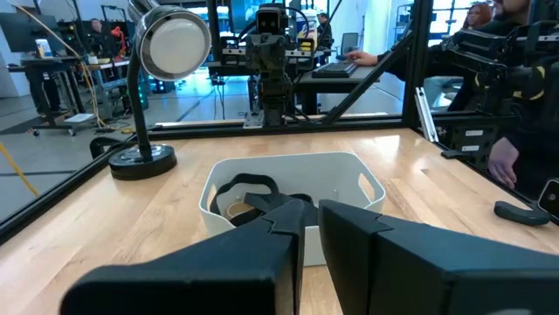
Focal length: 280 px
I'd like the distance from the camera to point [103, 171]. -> 576 mm
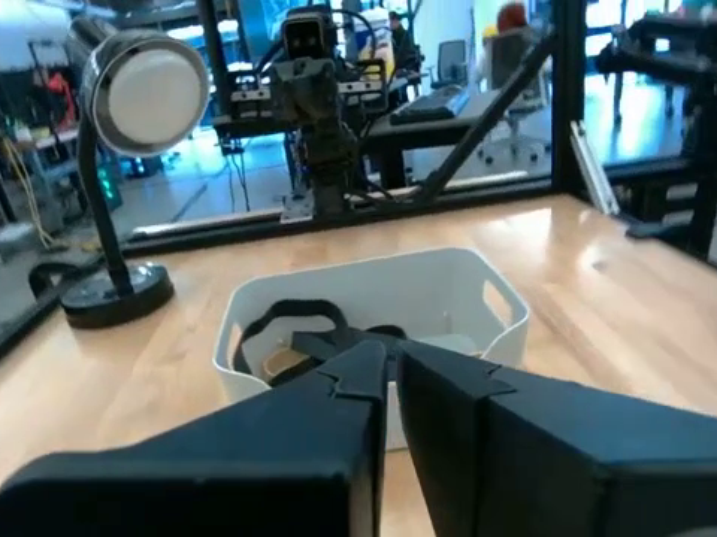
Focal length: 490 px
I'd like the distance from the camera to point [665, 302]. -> 433 mm
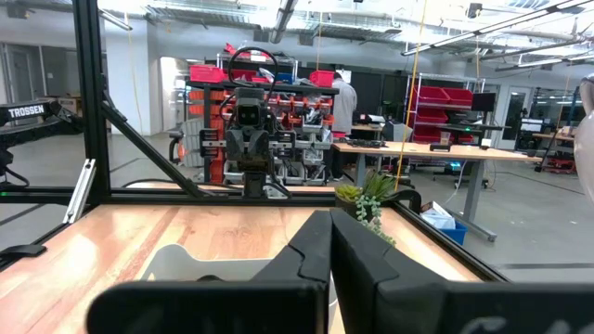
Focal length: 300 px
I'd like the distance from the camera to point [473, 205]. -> 2722 mm
